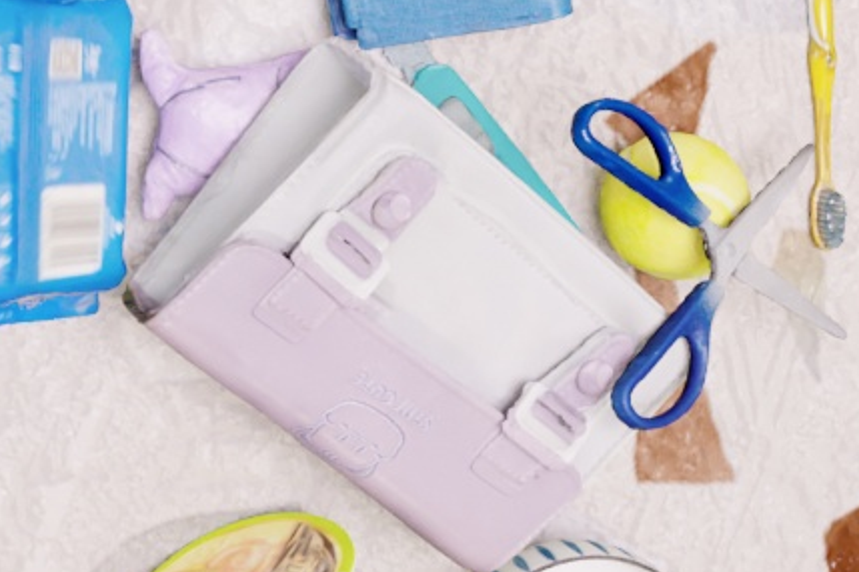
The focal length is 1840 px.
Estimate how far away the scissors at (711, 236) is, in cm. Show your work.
Opposite edges: (608, 97), (657, 429)
Physical size across the line of sight ≈ 13.9 cm
Size in pixels = √((657 - 608)² + (429 - 97)²) = 336 px
Depth = focal length · physical size / size in pixels = 1840 · 13.9 / 336 = 76.1 cm
